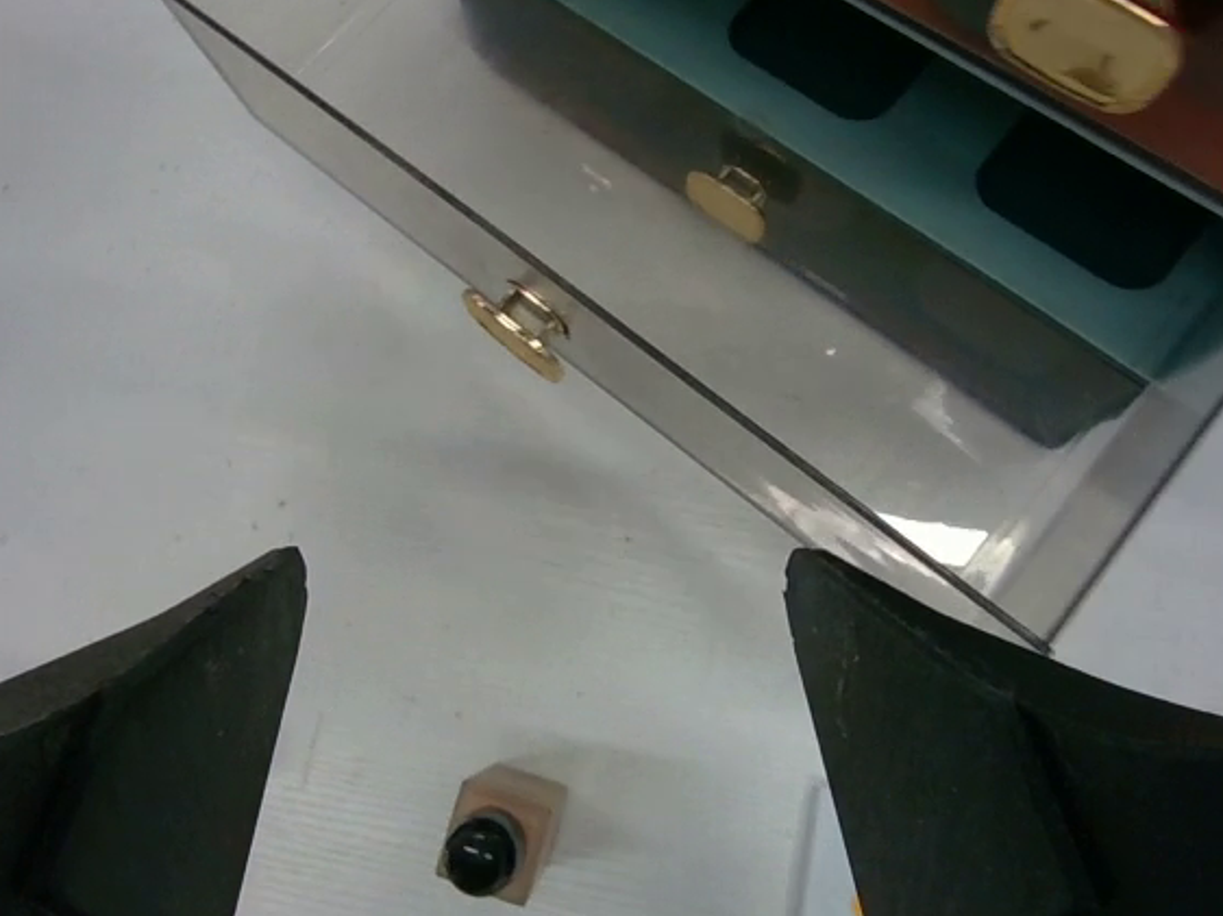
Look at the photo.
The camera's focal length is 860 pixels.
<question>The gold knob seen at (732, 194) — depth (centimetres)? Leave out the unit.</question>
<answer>34.4</answer>
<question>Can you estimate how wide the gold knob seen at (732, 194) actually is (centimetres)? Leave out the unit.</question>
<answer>2.3</answer>
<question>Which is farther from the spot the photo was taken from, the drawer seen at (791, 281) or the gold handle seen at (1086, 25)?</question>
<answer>drawer</answer>
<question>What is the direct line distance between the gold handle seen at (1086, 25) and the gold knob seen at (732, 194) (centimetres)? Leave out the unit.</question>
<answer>16.9</answer>
